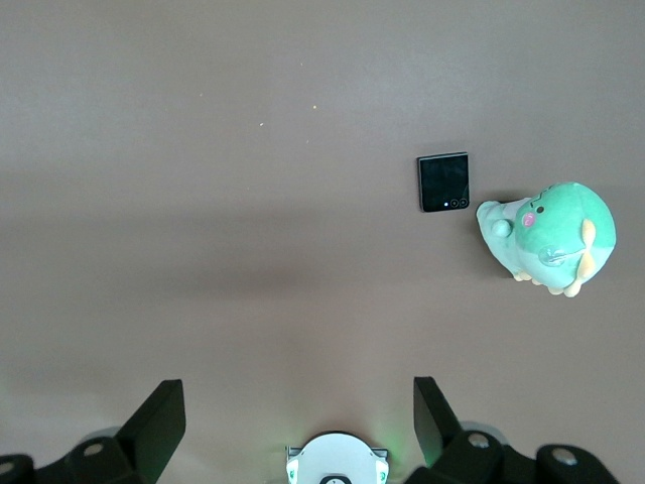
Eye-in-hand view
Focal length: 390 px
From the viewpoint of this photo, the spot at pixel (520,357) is 25.6 in away.
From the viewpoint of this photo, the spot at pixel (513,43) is 21.0 in away.
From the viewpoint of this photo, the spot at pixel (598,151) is 22.1 in away.
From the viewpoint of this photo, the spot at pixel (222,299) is 25.6 in away.
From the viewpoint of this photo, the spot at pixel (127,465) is 3.7 in away.
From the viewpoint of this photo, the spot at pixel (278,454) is 28.5 in away.
